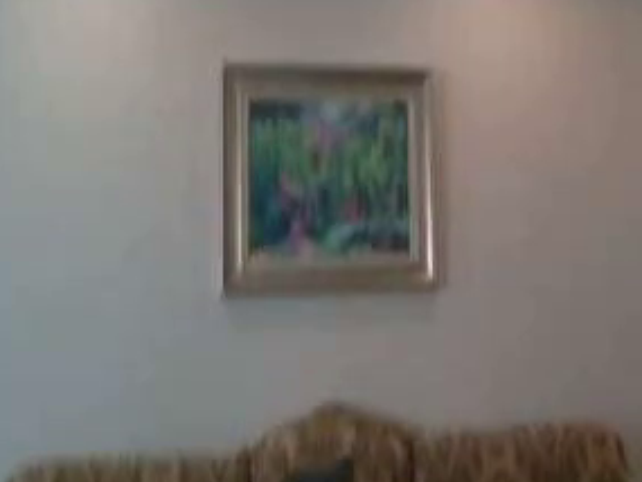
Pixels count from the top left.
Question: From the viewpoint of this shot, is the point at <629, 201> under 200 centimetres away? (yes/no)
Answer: no

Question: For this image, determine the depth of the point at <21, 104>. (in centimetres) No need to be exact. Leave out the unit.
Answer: 295

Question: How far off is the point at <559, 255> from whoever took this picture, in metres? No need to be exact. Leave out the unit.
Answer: 2.83

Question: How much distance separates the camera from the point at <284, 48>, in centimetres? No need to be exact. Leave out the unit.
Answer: 296

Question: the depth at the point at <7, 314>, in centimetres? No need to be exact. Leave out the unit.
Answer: 285

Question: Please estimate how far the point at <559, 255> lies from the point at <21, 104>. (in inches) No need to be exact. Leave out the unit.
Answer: 81

